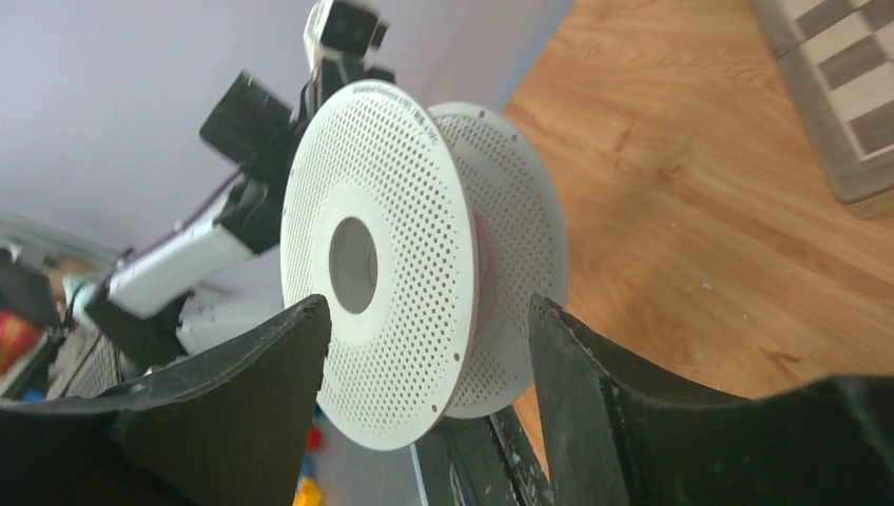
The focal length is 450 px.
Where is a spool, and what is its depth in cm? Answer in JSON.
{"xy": [423, 237], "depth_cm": 20.1}
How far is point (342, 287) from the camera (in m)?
0.268
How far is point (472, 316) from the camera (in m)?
0.181
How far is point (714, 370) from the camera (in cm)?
31.8
